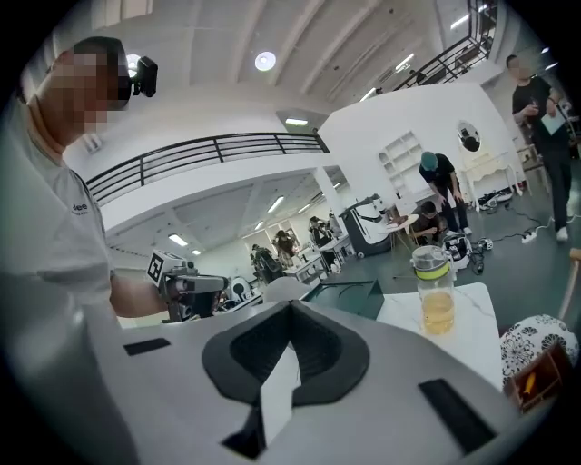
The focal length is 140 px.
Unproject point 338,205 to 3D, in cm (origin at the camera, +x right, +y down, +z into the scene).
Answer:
(110.2, -68.4, 313.0)

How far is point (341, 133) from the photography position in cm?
299.6

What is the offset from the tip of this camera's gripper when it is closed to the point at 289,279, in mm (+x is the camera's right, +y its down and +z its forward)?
(-14, 300, 943)

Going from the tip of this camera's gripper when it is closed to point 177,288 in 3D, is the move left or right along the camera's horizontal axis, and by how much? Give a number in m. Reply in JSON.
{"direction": "left", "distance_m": 0.221}

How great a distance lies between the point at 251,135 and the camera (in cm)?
269.6

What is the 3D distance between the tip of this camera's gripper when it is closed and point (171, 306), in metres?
0.272

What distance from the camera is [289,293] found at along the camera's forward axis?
98.4 cm

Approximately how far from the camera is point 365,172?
295.5cm

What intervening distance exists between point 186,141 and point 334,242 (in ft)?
12.595

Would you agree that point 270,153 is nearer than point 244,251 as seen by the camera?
Yes

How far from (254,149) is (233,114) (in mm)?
1365

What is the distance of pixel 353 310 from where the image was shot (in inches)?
11.43

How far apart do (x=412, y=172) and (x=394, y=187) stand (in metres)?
0.518

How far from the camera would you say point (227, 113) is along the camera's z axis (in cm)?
264.8

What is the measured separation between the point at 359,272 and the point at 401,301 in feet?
6.806

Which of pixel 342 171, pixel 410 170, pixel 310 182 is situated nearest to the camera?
pixel 410 170

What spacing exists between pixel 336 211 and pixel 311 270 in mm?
1487

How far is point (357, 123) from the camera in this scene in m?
2.573

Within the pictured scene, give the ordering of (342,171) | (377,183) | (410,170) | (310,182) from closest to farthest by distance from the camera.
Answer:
(410,170), (377,183), (342,171), (310,182)

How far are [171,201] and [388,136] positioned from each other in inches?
165.60

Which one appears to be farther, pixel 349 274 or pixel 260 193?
pixel 260 193

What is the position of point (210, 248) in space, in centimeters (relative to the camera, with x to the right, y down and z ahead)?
(-357.7, 61.1, 549.2)

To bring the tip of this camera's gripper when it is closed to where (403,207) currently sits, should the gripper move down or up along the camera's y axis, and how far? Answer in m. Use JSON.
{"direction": "up", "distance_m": 0.579}

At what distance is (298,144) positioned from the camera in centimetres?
331.8

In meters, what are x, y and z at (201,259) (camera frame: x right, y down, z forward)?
(-3.911, 1.082, 5.319)

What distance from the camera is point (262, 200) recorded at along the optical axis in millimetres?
4074

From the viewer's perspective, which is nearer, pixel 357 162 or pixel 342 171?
pixel 357 162
